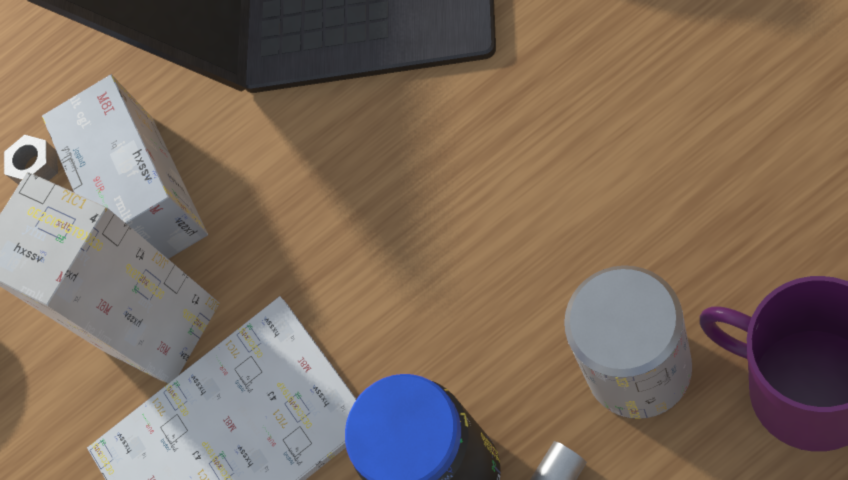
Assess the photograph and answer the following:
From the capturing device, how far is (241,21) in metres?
1.06

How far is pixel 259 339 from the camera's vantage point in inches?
37.41

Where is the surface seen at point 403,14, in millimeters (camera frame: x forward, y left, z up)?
(1029, 17, 186)

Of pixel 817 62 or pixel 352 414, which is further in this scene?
pixel 817 62

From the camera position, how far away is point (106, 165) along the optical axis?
3.172 ft

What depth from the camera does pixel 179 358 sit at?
95.8 cm

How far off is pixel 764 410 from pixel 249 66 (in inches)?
20.07

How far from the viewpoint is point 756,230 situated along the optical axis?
89.5 cm

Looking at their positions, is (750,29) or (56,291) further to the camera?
(750,29)

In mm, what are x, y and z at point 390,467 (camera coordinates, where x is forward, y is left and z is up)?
(759, 20, -139)

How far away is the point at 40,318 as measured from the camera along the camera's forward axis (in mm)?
1018

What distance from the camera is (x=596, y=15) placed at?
997 mm

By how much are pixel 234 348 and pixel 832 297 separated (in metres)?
0.44

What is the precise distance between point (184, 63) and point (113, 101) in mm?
64

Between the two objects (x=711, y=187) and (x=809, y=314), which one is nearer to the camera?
(x=809, y=314)

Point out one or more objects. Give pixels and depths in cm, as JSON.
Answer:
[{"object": "mug", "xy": [795, 360], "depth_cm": 84.9}, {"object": "nut", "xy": [27, 152], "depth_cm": 107.5}]

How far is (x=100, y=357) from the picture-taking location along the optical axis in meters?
0.99

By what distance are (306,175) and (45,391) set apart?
26.9 centimetres
